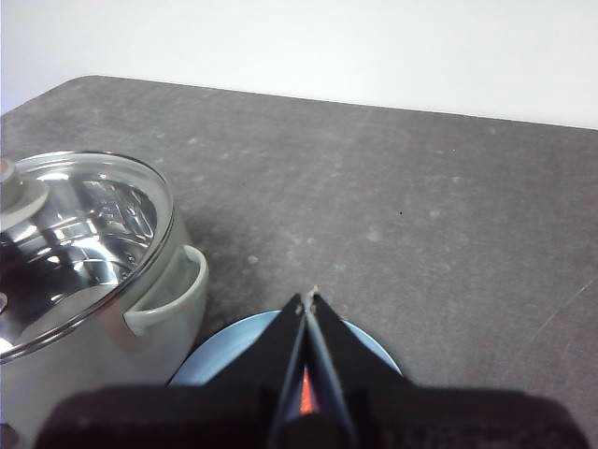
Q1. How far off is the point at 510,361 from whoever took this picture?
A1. 14.6 in from the camera.

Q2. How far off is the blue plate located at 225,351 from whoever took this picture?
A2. 14.9 in from the camera.

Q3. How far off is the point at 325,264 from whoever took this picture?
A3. 18.6 in from the camera.

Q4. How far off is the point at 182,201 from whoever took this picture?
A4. 22.5 in from the camera.

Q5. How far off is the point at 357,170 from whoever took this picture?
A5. 23.8 in from the camera.

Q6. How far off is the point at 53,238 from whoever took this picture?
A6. 16.4 in from the camera.

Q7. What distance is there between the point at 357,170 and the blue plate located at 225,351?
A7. 13.0 in

